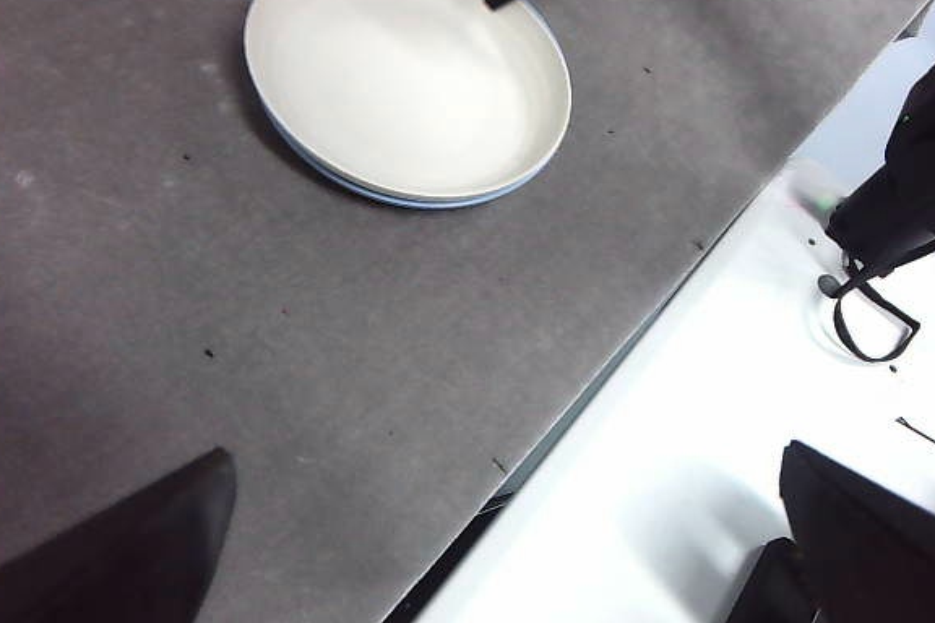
The distance between the lens and the white plate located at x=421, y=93 is 19 inches.
To bring the tool in line with the white plate, nudge it left.
